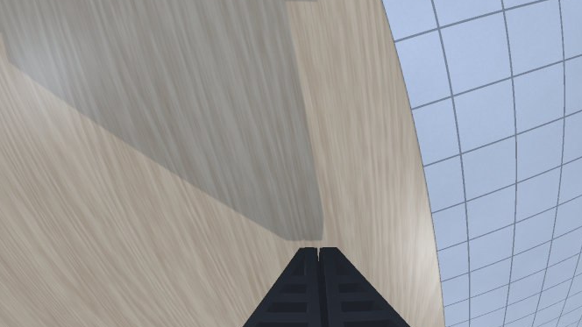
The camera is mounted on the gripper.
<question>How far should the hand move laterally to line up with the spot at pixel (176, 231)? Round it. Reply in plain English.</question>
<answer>Maybe 5 centimetres left.</answer>
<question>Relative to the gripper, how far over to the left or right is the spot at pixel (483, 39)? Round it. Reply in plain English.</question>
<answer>Probably 4 centimetres right.</answer>
